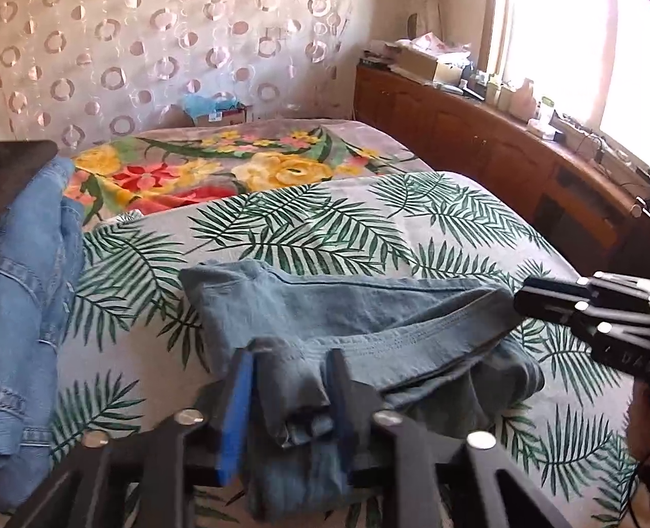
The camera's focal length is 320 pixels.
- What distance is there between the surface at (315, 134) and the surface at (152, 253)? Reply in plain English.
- Around 43.8 inches.
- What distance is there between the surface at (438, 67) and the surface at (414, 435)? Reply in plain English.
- Around 73.1 inches.
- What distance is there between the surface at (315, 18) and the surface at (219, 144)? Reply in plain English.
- Around 49.1 inches.
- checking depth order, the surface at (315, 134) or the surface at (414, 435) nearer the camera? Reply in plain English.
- Going with the surface at (414, 435).
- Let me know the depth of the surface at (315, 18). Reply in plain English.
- 60.7 inches.
